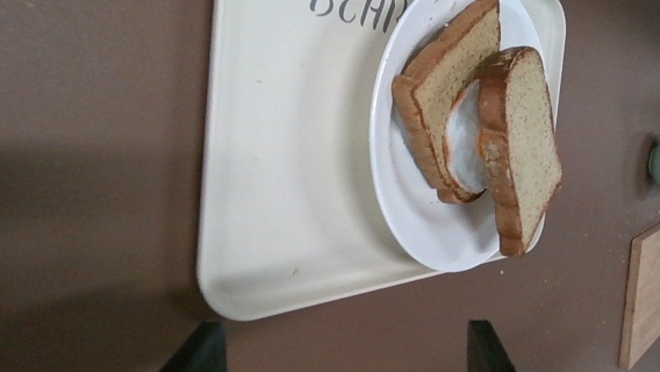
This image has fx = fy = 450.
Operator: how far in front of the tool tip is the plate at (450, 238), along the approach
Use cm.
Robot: 20.9 cm.
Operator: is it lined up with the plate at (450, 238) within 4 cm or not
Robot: No.
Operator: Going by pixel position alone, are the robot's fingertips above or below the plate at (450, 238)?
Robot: Below.
